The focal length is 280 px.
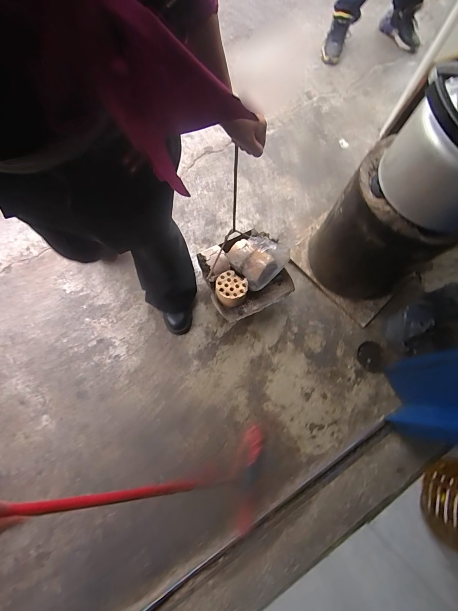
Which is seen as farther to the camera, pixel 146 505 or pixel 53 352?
pixel 53 352

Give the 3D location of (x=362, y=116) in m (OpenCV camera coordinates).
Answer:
(0.734, -1.034, 1.557)

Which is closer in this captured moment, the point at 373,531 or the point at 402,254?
the point at 402,254

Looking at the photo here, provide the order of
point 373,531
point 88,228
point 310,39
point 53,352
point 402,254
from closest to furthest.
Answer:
point 88,228 < point 402,254 < point 373,531 < point 53,352 < point 310,39

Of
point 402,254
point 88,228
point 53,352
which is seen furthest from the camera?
point 53,352

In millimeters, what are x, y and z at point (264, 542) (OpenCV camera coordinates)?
(115, 762, 913)

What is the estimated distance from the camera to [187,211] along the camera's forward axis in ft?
4.248

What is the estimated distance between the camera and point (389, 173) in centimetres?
71.9

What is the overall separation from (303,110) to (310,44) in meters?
0.666

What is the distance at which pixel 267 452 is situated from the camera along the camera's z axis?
97.8cm

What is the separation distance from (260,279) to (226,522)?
791 millimetres

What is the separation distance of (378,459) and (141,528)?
2.679 ft

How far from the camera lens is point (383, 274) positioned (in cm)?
89.7

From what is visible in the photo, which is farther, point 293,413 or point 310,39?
point 310,39

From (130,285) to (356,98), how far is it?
5.076 feet

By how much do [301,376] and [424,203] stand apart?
26.43 inches

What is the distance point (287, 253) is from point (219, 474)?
0.756 meters

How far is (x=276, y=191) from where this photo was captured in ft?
4.423

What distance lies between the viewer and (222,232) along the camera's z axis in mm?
1270

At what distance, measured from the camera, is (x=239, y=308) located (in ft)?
3.326

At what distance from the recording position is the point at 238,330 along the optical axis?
1.114 meters

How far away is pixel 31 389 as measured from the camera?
1033 millimetres

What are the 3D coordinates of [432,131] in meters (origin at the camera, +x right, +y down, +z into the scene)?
(0.427, -0.363, 0.595)
